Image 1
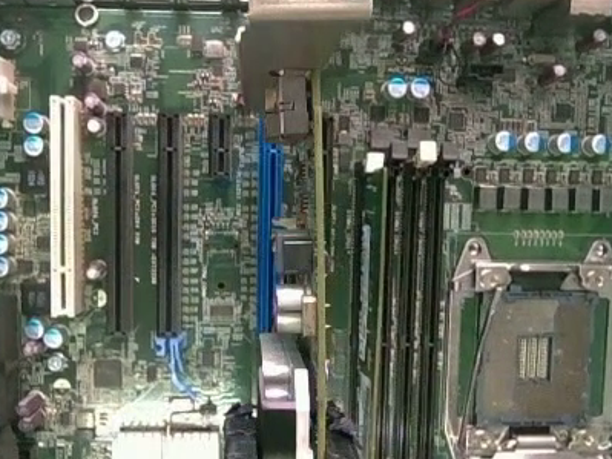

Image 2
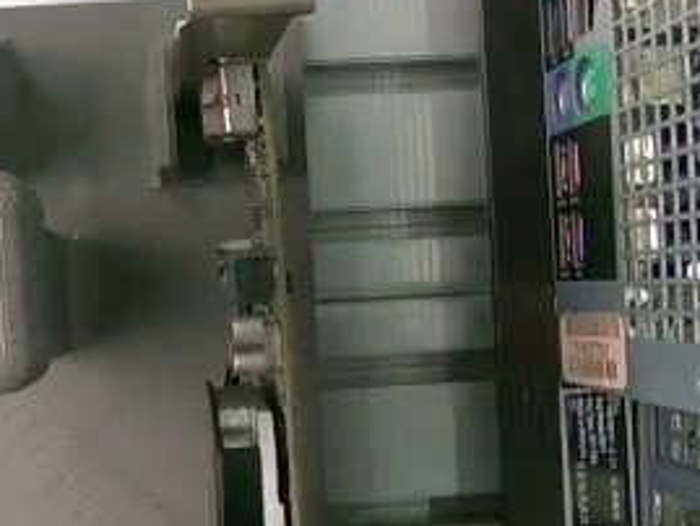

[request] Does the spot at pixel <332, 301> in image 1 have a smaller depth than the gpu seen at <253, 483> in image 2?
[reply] no
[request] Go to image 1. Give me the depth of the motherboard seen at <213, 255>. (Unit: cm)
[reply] 24.9
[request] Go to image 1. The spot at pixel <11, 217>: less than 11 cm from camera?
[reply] no
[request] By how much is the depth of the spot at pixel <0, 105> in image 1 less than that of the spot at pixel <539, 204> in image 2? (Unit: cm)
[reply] 5.0
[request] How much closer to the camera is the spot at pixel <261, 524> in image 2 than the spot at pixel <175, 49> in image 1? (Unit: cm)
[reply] 5.1
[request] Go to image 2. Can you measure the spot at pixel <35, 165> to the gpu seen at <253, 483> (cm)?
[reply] 11.6
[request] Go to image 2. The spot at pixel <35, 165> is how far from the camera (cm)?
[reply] 26.3
